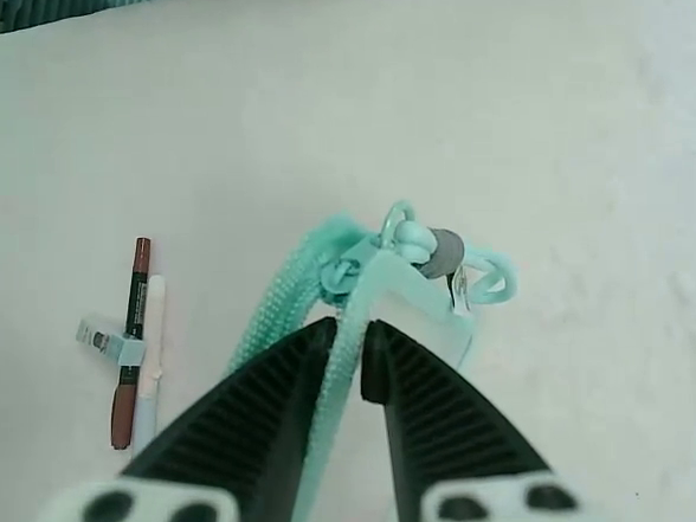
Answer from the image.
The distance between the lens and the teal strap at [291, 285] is 14.6 cm.
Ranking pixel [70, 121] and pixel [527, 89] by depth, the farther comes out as pixel [70, 121].
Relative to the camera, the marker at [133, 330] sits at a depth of 34.7 cm.
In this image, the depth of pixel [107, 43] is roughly 38.8 cm.
